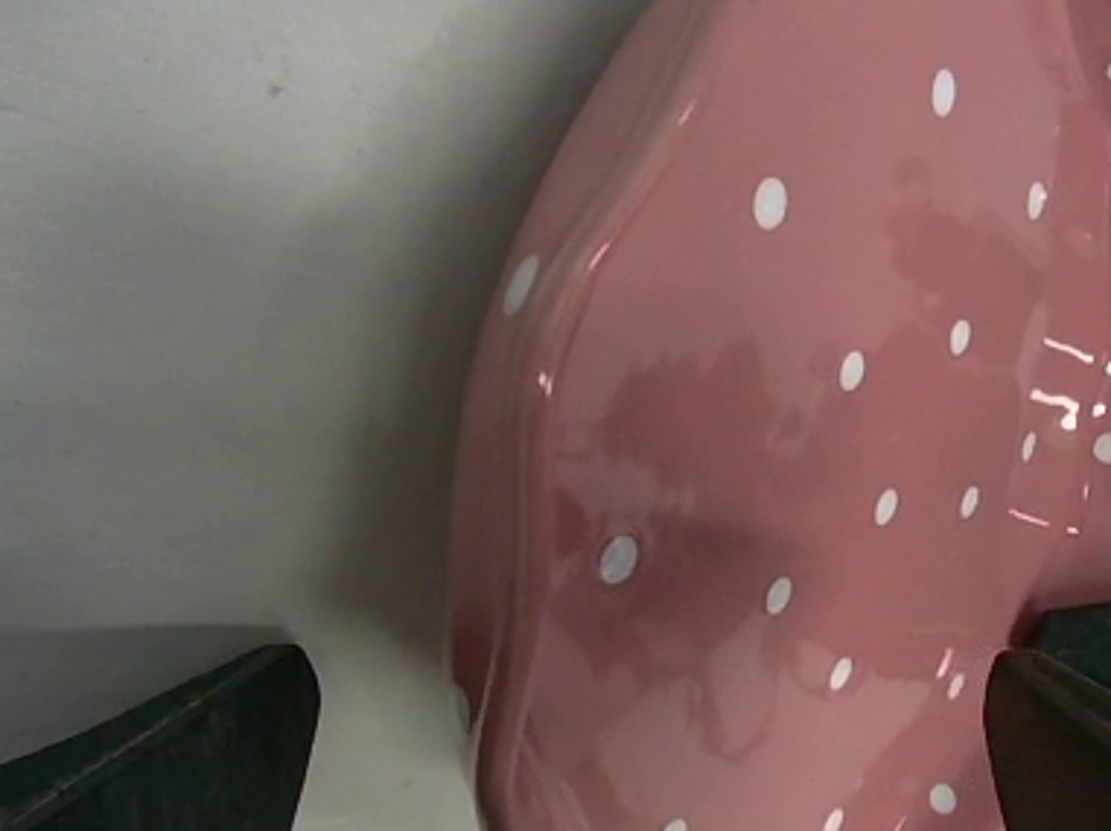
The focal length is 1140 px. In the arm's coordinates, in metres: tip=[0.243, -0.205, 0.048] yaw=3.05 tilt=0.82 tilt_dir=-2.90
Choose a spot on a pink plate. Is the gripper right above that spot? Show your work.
Pink plate: pixel (835, 360)
Going straight down, the gripper lands at: (578, 618)
Gap right in the image ≈ 0.059 m
Gap up in the image ≈ 0.017 m
Image right, in the arm's axes = (cos(yaw), sin(yaw)) = (cos(3.05), sin(3.05)) = (-0.996, 0.091)
Image up, in the arm's axes = (-sin(yaw), cos(yaw)) = (-0.091, -0.996)
Move = gap right × image right + gap up × image up = 0.059 × (-0.996, 0.091) + 0.017 × (-0.091, -0.996) = (-0.060, -0.012) m
New position = tip + move = (0.243, -0.205) + (-0.060, -0.012) = (0.183, -0.217) m
Distance to move = √((-0.060)² + (-0.012)²) = 0.061 m
Lined up (within 0.02 m)? 0.061 ≥ 0.02, so no
